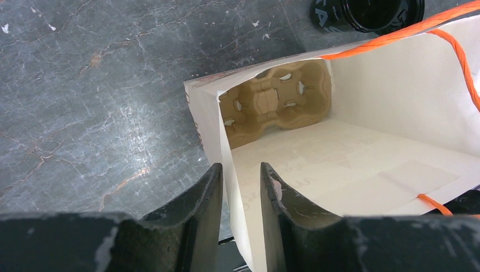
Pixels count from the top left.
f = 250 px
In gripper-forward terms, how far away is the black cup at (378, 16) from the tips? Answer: The black cup at (378, 16): 0.251 m.
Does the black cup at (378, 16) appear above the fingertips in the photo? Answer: Yes.
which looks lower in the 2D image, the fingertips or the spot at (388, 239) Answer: The spot at (388, 239) is lower in the 2D image.
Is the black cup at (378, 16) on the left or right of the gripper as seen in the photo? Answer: Right, as far as I can tell.
